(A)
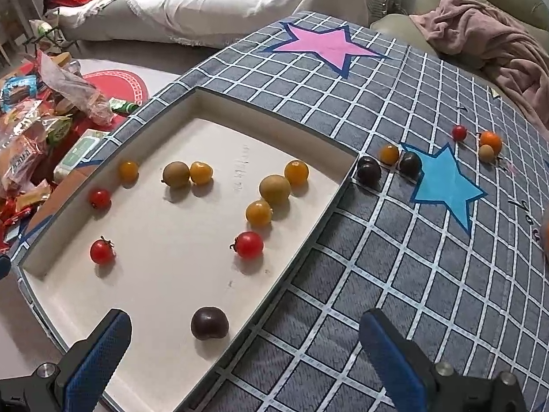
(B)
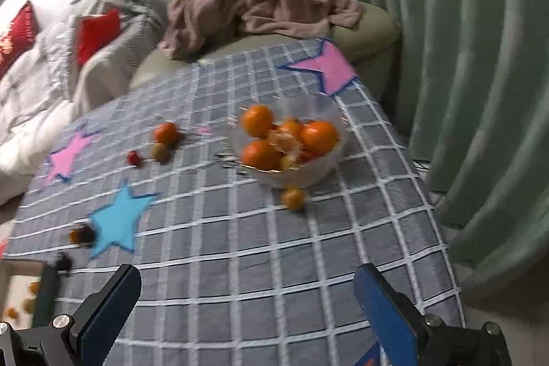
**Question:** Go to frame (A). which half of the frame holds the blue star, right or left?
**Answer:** right

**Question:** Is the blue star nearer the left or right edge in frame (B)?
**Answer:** left

